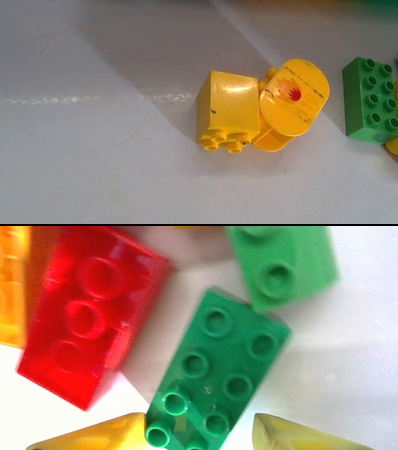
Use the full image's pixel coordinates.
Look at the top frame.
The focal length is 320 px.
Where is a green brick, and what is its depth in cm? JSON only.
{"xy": [372, 100], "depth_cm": 24.0}
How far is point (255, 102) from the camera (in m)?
0.196
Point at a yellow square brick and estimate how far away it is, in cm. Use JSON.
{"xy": [228, 108], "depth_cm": 19.0}
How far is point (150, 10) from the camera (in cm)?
24.0
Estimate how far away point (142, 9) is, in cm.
23.9
